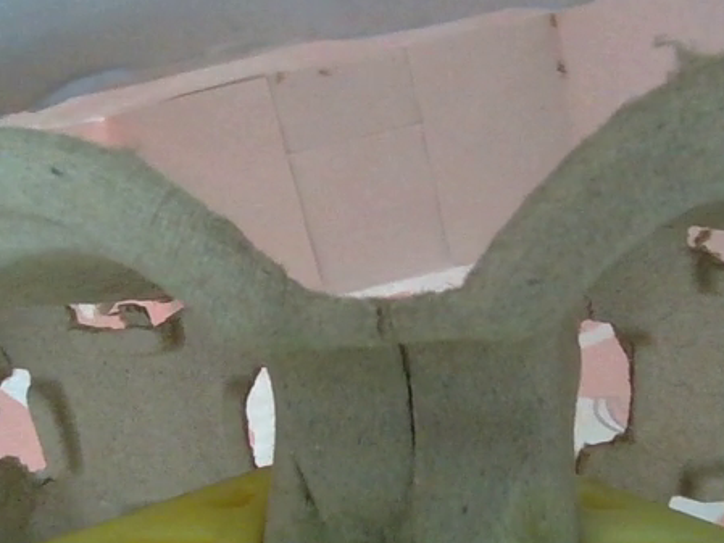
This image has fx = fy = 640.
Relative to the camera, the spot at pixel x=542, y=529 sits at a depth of 0.063 m.
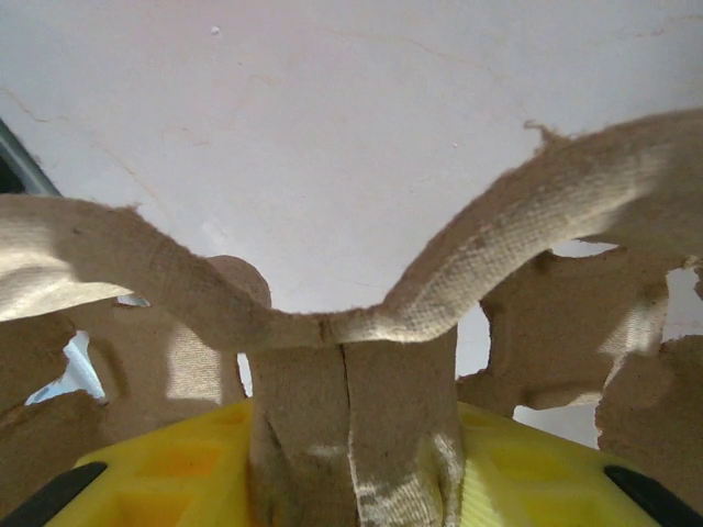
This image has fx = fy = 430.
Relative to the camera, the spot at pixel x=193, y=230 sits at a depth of 0.296 m.
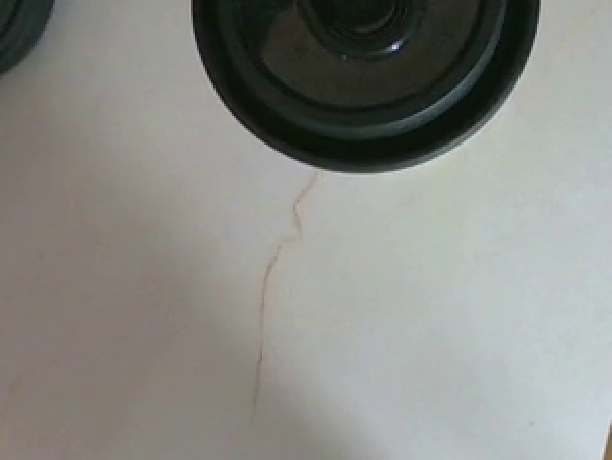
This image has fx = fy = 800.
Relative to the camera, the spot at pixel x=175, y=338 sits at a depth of 0.326 m.
